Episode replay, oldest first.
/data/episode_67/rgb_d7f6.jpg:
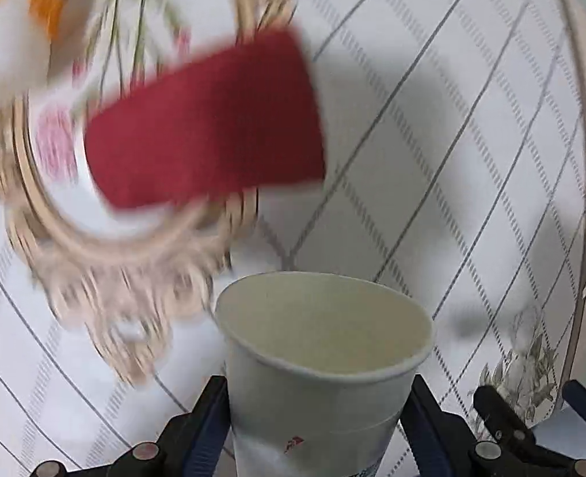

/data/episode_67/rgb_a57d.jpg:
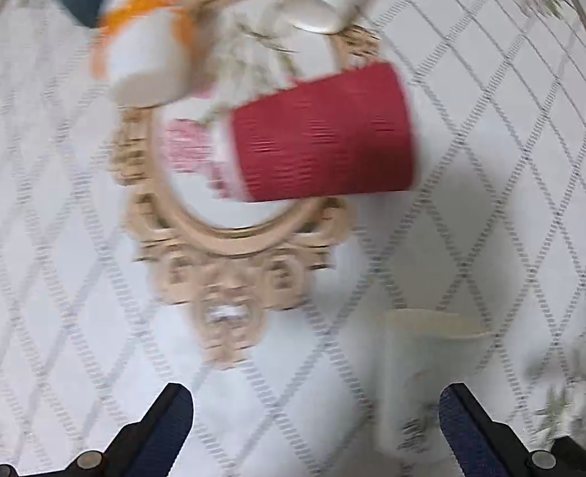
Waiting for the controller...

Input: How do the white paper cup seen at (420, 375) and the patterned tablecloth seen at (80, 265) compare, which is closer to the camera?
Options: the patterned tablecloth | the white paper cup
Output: the white paper cup
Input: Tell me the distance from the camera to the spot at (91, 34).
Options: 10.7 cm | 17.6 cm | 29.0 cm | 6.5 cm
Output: 29.0 cm
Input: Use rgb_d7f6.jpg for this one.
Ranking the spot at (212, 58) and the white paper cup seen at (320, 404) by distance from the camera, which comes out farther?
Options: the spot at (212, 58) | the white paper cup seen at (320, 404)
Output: the spot at (212, 58)
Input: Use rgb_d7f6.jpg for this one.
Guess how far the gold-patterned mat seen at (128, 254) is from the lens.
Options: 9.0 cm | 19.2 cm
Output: 19.2 cm
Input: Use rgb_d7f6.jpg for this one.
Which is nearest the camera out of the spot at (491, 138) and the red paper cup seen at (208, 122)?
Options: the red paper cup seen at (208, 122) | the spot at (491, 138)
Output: the red paper cup seen at (208, 122)
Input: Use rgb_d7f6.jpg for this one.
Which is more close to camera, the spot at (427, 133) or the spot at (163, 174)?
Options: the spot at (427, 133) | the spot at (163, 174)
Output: the spot at (163, 174)
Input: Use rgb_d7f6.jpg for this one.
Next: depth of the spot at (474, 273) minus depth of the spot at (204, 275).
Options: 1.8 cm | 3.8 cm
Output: 3.8 cm
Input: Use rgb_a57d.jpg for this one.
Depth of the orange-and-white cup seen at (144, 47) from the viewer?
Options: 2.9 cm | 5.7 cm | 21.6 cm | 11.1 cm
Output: 21.6 cm
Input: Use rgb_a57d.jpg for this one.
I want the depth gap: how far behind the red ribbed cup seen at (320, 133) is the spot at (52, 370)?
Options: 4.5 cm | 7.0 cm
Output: 4.5 cm
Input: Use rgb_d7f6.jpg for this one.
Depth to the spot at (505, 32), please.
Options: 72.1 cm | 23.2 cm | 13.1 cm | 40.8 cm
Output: 23.2 cm
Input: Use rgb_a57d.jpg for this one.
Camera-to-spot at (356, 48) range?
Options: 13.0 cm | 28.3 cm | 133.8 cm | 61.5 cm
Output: 28.3 cm
